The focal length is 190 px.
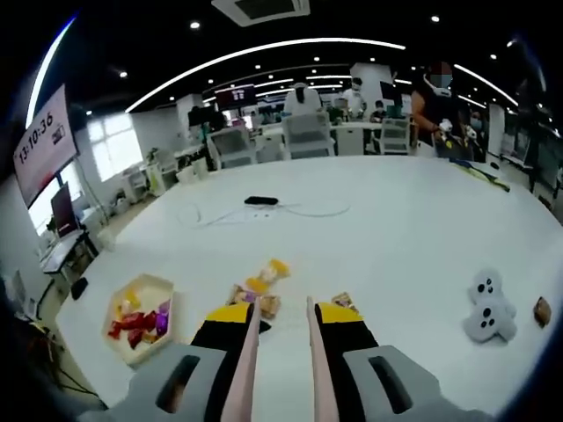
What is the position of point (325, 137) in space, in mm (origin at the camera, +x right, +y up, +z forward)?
(397, 796, 1689)

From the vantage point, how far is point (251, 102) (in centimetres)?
239.5

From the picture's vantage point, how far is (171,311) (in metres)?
0.24

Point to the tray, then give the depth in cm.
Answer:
(144, 287), 31.2 cm

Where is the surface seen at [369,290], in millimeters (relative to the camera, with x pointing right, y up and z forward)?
(138, -118, 264)

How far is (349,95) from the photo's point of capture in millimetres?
3098

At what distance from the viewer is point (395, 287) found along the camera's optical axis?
0.836 feet

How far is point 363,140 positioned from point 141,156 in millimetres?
5421

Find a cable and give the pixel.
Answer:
(324, 215)

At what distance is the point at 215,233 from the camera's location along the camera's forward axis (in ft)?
1.56

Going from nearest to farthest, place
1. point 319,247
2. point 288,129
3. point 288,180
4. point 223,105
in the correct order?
point 319,247, point 288,180, point 288,129, point 223,105

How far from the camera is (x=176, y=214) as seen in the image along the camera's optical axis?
628 millimetres

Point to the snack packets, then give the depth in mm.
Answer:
(263,280), 302 mm

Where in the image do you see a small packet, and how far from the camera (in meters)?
(341, 301), 0.255 meters

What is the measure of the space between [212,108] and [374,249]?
4.06 m

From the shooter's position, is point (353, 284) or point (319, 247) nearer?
point (353, 284)

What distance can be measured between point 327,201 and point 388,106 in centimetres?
350.5

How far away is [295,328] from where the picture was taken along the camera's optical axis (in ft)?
0.76

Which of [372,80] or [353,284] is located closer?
[353,284]

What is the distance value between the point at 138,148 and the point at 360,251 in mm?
5798

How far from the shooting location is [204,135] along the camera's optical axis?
11.288ft

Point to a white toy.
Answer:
(481,308)
